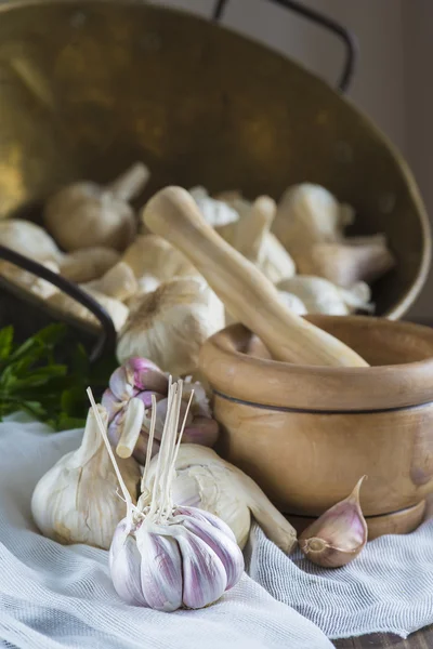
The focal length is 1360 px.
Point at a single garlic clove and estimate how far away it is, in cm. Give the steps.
Pixel: (337, 533)
Edge pixels: (314, 563), (365, 476)
Size in pixels = sqrt((365 - 314)^2 + (563 - 476)^2) = 101 px
Actual size: about 4.0 cm
Depth = focal length * actual size / size in pixels = 1360 * 4.0 / 101 = 53.9 cm
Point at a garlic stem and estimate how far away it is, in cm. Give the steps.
Pixel: (112, 454)
Edge pixels: (88, 387), (131, 520)
Size in pixels = sqrt((131 - 88)^2 + (520 - 387)^2) = 140 px
Actual size: about 5.2 cm
Depth = focal length * actual size / size in pixels = 1360 * 5.2 / 140 = 50.5 cm
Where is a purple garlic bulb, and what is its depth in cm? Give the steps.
Pixel: (143, 389)
Edge pixels: (108, 387), (218, 432)
Size in pixels = sqrt((218 - 108)^2 + (432 - 387)^2) = 119 px
Actual size: about 5.2 cm
Depth = focal length * actual size / size in pixels = 1360 * 5.2 / 119 = 59.4 cm
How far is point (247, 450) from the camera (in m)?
0.576
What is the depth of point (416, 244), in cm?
91.4
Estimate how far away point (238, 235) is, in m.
0.816
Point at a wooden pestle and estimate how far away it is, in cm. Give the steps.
Pixel: (241, 285)
Edge pixels: (151, 200), (367, 365)
Size in pixels = sqrt((367 - 151)^2 + (365 - 200)^2) = 272 px
Actual size: about 12.4 cm
Depth = focal length * actual size / size in pixels = 1360 * 12.4 / 272 = 62.0 cm
